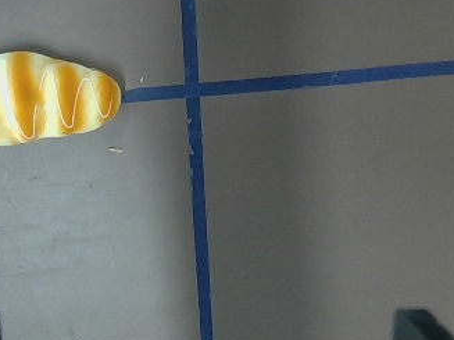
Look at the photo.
In this image, how far are the gripper's fingertips from the toy bread roll located at (17, 97)? -> The gap is 0.294 meters.
